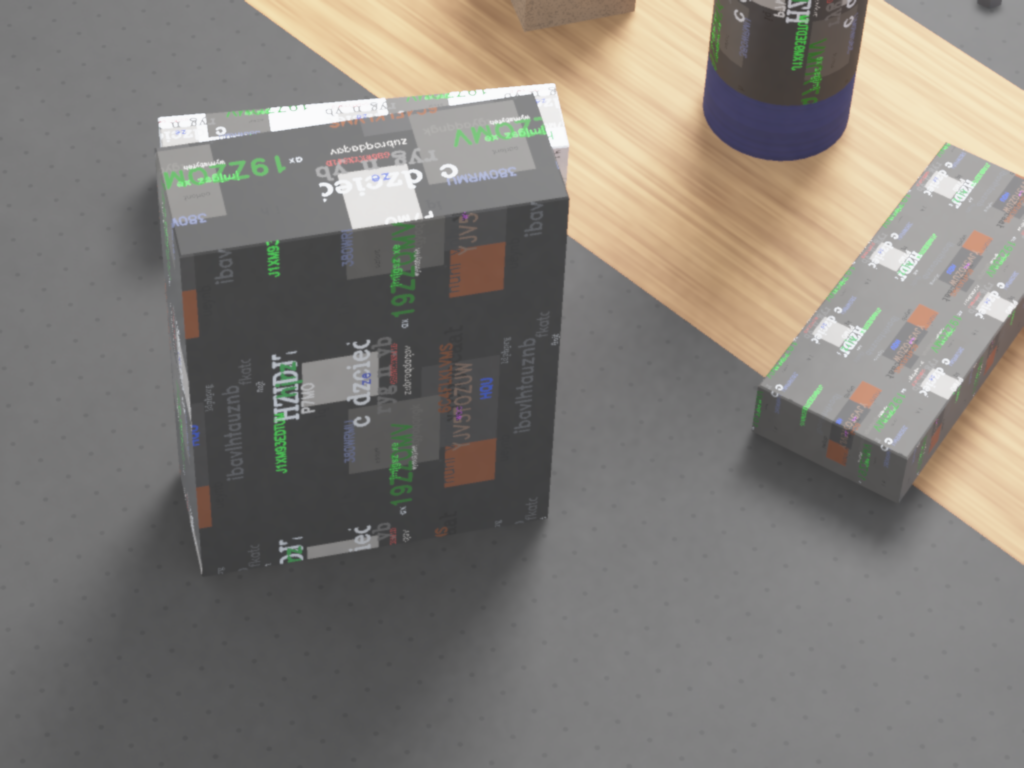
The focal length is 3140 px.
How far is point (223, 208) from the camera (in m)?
1.271
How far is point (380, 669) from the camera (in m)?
1.390
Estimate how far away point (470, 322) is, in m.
1.327
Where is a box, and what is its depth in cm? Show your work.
Pixel: (364, 329)
Endpoints: (171, 363), (561, 306)
Size in pixels = sqrt((561 - 171)^2 + (363 - 306)^2) = 394 px
Real size: about 17.0 cm
Depth = focal length * real size / size in pixels = 3140 * 17.0 / 394 = 135.5 cm
